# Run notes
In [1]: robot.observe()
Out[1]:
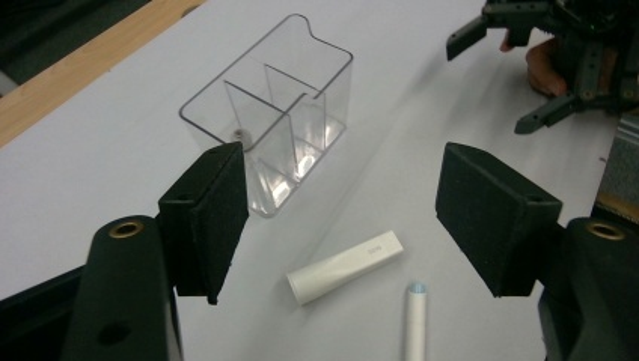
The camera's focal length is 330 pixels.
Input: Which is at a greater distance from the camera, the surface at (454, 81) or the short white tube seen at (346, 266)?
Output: The surface at (454, 81)
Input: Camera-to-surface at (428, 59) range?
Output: About 14.9 in
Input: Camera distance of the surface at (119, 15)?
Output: About 59.4 in
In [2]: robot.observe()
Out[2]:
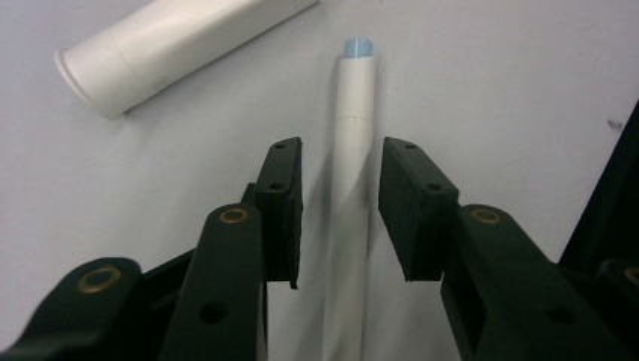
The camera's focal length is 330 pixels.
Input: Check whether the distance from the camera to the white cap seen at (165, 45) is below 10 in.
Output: Yes
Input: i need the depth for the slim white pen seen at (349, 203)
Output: About 4.2 in
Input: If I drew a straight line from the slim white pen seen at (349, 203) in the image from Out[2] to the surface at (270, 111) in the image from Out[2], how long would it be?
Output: About 1.8 in
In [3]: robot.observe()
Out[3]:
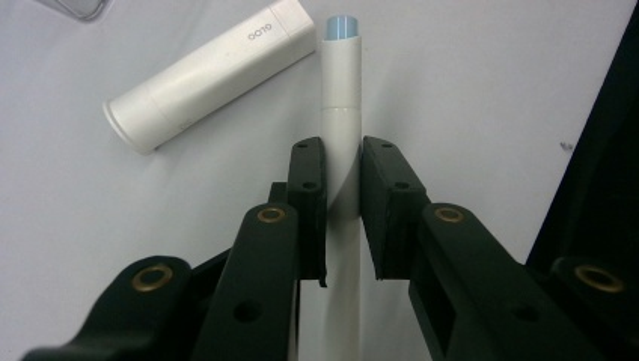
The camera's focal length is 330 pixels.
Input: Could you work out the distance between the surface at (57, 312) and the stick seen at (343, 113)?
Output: About 6.0 in
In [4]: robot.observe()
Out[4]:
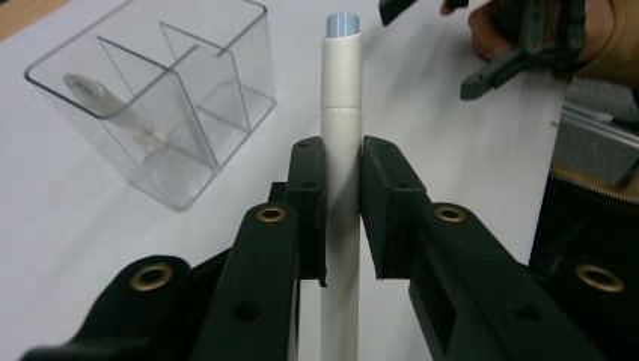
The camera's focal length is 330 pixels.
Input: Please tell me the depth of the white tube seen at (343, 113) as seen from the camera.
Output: About 4.0 in
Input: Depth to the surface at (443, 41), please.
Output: About 13.3 in
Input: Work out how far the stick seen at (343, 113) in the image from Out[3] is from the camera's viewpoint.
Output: About 3.9 in
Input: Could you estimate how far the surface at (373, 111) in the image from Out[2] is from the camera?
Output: About 4.5 in
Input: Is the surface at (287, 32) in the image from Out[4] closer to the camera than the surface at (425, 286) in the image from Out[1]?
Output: No
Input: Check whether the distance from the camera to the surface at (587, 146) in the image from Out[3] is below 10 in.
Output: Yes
